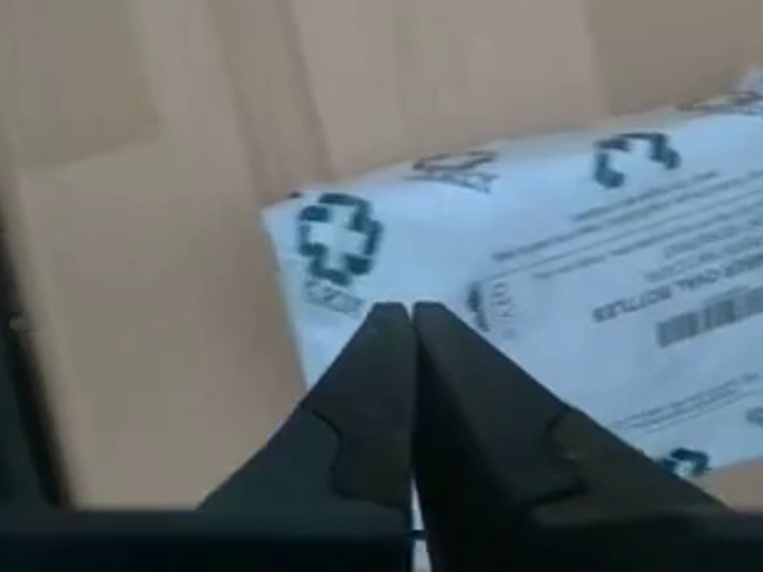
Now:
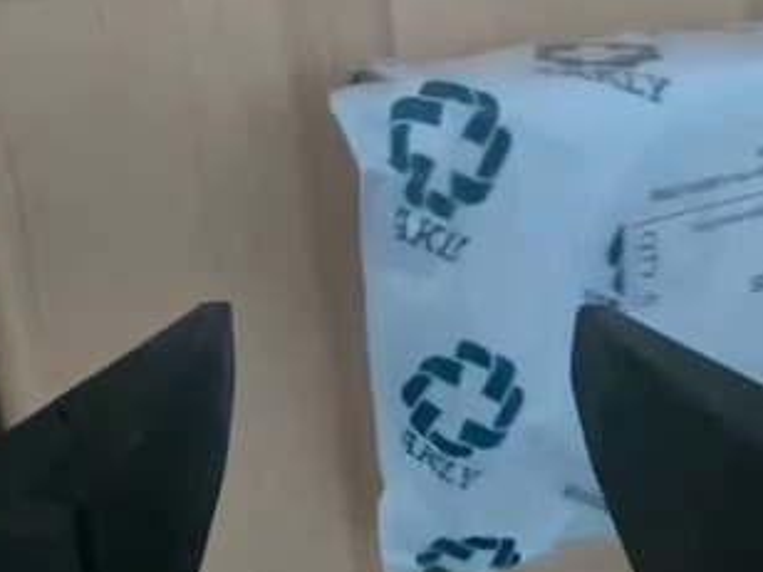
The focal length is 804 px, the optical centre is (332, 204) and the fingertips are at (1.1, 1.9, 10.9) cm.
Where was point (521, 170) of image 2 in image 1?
[394, 248]
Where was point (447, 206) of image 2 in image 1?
[341, 277]
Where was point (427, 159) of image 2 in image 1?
[323, 246]
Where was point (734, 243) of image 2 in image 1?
[570, 287]
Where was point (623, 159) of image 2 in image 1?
[469, 233]
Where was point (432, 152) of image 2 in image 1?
[326, 241]
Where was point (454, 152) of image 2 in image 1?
[342, 240]
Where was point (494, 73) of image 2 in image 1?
[374, 182]
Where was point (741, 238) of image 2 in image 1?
[575, 283]
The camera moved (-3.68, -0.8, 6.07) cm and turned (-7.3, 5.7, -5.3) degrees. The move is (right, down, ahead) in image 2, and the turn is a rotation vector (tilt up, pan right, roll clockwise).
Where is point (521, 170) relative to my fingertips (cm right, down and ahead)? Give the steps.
In image 1: (394, 248)
Lens distortion: small
With the camera's turn undone = (394, 248) rotated by (7.3, -5.7, 5.3) degrees = (314, 147)
Parallax in x = 314 - 521 = -207 px
Pixels from centre = 314 - 332 = -18 px
Depth = (focal length * move right - pixels from centre * move ahead) / parallax = (804 * (-3.68) - (-18) * 6.07) / (-207) = (-2958.72 - (-109.26)) / (-207) = -2849.46 / (-207) = 13.8 cm
Right of the camera = (x - centre x) * depth / focal length = (521 - 332) * 13.8 / 804 = 3.2 cm
Down from the camera = (y - centre y) * depth / focal length = (170 - 204) * 13.8 / 804 = -0.6 cm
From the fingertips = (right, down, depth) - fingertips = (3.2, -0.6, 13.8) - (1.1, 1.9, 10.9) = (2.1, -2.5, 2.9) cm
Between the fingers? no
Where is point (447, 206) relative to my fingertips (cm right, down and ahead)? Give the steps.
In image 1: (341, 277)
Lens distortion: small
With the camera's turn undone = (341, 277) rotated by (7.3, -5.7, 5.3) degrees = (259, 171)
Parallax in x = 259 - 447 = -188 px
Pixels from centre = 259 - 332 = -73 px
Depth = (focal length * move right - pixels from centre * move ahead) / parallax = (804 * (-3.68) - (-73) * 6.07) / (-188) = (-2958.72 - (-443.11)) / (-188) = -2515.61 / (-188) = 13.4 cm
Right of the camera = (x - centre x) * depth / focal length = (447 - 332) * 13.4 / 804 = 1.9 cm
Down from the camera = (y - centre y) * depth / focal length = (206 - 204) * 13.4 / 804 = 0.0 cm
From the fingertips = (right, down, depth) - fingertips = (1.9, 0.0, 13.4) - (1.1, 1.9, 10.9) = (0.8, -1.9, 2.5) cm
Between the fingers? no
